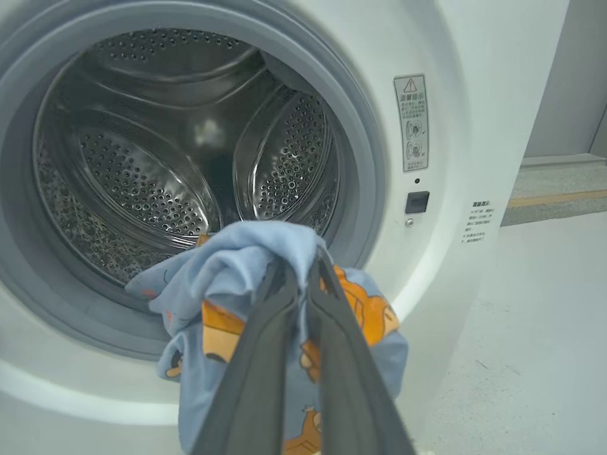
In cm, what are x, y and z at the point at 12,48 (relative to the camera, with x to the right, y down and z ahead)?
(-17.1, -10.5, 17.4)

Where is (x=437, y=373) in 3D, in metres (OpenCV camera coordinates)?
(0.194, 0.213, 0.449)

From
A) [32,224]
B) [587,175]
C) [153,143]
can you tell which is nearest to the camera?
[32,224]

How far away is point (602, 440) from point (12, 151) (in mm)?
948

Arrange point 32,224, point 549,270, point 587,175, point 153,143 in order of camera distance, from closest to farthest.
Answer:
point 32,224, point 153,143, point 549,270, point 587,175

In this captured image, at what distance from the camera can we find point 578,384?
640 millimetres

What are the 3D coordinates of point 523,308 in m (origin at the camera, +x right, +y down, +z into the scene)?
(0.606, 0.223, 0.835)

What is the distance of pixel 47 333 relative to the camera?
28.6cm

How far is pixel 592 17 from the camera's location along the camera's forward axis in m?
1.216

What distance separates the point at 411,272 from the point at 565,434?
1.773ft

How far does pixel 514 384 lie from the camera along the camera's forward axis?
2.129 ft

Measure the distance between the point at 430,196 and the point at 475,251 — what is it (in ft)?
0.296

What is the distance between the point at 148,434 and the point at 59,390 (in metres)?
0.112

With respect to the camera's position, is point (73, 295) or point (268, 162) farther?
point (268, 162)

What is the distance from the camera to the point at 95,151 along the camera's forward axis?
1.792 feet

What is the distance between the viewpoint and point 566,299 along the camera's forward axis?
2.818ft

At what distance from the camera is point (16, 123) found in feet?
0.682

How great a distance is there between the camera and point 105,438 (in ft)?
1.151

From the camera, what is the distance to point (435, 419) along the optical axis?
59.2cm

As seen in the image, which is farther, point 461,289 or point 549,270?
point 549,270

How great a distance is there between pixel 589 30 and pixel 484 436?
1.700 metres

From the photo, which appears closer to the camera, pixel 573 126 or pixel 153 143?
pixel 153 143

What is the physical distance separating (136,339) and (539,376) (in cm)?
79.8
